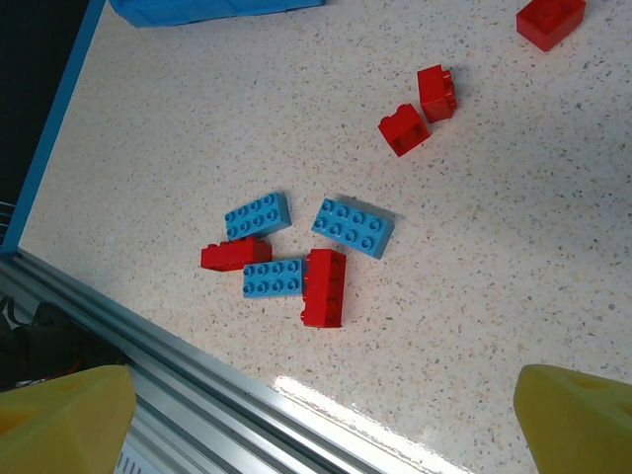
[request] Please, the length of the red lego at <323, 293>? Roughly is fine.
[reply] 6 cm
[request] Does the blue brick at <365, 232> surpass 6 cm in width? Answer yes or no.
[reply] No
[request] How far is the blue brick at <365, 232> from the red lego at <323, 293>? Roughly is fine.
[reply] 6 cm
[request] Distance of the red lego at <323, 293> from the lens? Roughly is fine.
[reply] 31 cm
